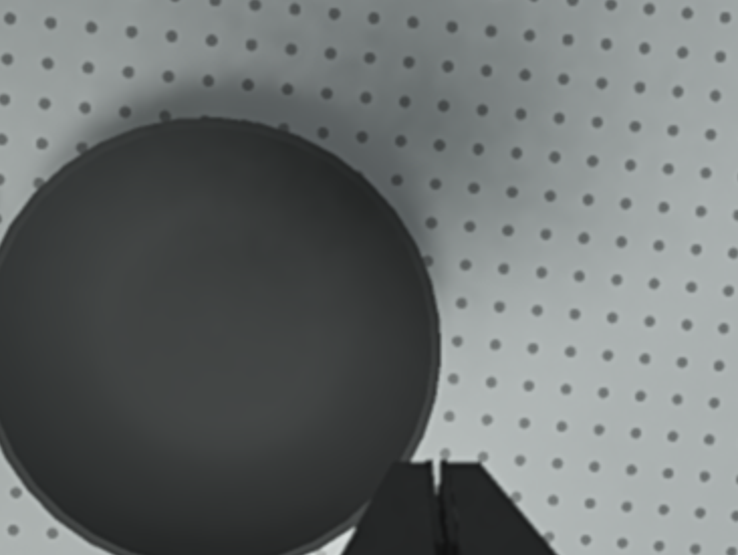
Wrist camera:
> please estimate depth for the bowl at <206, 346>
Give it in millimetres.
approx. 206 millimetres
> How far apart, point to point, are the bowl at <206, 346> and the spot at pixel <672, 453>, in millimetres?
approx. 160 millimetres
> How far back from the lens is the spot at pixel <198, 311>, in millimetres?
approx. 204 millimetres
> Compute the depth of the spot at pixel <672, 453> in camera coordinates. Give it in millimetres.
approx. 217 millimetres
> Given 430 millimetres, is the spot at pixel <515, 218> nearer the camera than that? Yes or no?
yes
